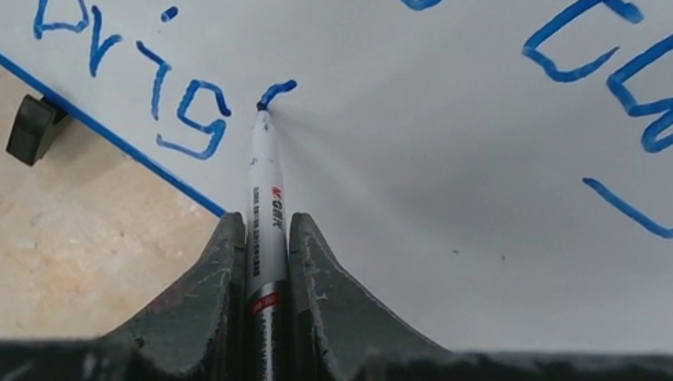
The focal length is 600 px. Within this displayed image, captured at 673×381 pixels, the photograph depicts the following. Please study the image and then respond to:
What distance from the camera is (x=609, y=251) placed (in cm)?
17.5

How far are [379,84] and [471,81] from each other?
2.6cm

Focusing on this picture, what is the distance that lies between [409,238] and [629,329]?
7.1cm

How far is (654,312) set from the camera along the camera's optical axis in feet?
0.598

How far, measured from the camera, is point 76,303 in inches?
10.29

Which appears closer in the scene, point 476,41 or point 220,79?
point 476,41

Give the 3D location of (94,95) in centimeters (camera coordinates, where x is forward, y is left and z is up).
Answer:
(22.5, 9.6, 3.7)

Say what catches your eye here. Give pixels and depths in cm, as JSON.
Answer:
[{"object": "whiteboard", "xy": [452, 198], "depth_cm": 18.7}]

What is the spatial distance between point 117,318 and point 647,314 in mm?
205

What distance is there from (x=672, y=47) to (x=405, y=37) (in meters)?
0.061

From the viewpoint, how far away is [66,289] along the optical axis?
0.857 feet

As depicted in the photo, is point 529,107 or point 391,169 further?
point 391,169

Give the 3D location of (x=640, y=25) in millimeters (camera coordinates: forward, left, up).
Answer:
(133, -67, 37)

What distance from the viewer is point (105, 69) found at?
21.2cm

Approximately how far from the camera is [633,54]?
138 mm

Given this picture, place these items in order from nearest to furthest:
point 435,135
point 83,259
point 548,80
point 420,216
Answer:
point 548,80
point 435,135
point 420,216
point 83,259

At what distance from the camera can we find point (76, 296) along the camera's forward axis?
0.857 ft

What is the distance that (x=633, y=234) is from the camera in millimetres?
168
